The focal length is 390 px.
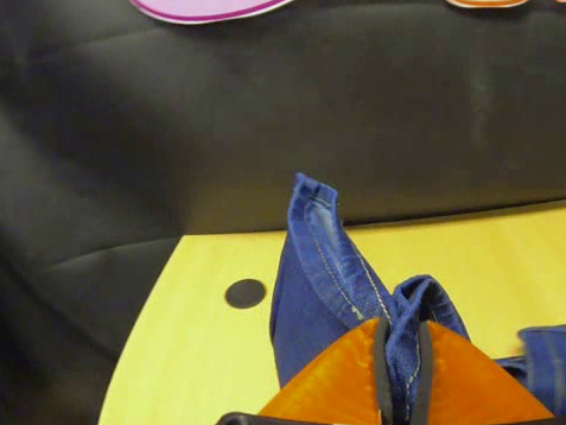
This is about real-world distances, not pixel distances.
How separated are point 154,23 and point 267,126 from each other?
7.61 inches

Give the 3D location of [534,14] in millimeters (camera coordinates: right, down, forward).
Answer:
(264, -251, 296)

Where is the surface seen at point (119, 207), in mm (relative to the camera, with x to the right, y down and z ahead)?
(-248, -1, 532)

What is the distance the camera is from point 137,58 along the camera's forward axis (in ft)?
1.281

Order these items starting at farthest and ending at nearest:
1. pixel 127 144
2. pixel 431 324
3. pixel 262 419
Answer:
pixel 127 144
pixel 431 324
pixel 262 419

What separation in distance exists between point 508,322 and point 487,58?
0.335 metres

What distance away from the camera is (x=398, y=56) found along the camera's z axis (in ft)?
1.172

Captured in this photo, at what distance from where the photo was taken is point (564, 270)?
1.198 feet

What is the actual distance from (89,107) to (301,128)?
11.15 inches

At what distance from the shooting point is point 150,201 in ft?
1.719

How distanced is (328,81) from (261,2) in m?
0.123

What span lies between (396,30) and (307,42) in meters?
0.095

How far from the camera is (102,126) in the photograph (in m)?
0.449

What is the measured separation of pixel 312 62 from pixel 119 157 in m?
0.291

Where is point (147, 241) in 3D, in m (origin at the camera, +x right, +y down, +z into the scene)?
(-0.217, 0.055, 0.575)

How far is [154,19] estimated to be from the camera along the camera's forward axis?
0.360 metres

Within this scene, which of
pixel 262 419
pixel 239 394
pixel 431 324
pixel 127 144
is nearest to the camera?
pixel 262 419

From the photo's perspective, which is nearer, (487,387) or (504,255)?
(487,387)

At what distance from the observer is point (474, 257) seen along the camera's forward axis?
1.421 ft

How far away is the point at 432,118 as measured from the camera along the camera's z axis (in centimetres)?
40.0

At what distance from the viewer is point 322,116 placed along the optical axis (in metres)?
0.415

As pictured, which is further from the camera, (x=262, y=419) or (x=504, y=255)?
(x=504, y=255)

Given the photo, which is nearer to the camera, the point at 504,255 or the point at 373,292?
the point at 373,292
